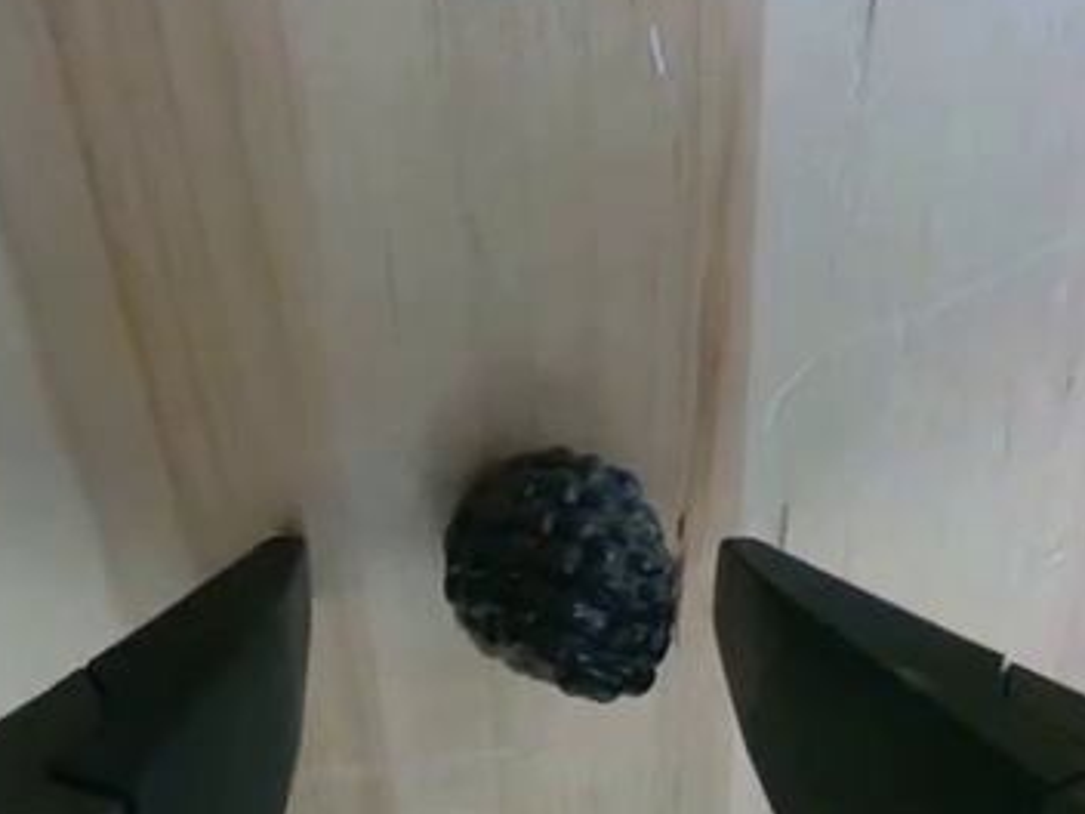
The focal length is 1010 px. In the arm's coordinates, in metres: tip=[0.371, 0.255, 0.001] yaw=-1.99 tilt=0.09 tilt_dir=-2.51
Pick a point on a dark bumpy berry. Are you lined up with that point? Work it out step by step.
Dark bumpy berry: at (562, 565)
Where the gripper would land: (538, 579)
Error right in the picture ≈ -0.001 m
Error up in the picture ≈ 0.009 m
Picture right, in the arm's axes = (cos(yaw), sin(yaw)) = (cos(-1.99), sin(-1.99)) = (-0.407, -0.913)
Picture up, in the arm's axes = (-sin(yaw), cos(yaw)) = (0.913, -0.407)
Move = error right × picture right + error up × picture up = -0.001 × (-0.407, -0.913) + 0.009 × (0.913, -0.407) = (0.009, -0.003) m
Target = tip + move = (0.371, 0.255) + (0.009, -0.003) = (0.380, 0.252) m
Distance to move = √(0.009² + (-0.003)²) = 0.009 m
Lined up (within 0.02 m)? 0.009 < 0.02, so yes
